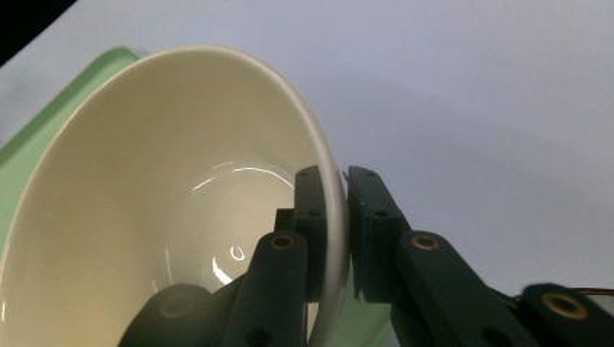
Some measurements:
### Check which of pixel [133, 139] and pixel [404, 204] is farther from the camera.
pixel [404, 204]

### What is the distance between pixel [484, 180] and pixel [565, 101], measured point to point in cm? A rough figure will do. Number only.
7

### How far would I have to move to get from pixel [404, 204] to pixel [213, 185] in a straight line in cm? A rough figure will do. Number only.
11

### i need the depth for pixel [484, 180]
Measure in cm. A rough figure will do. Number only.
17

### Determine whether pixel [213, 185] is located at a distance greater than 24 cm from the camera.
no

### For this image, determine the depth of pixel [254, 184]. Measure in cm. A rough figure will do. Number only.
14

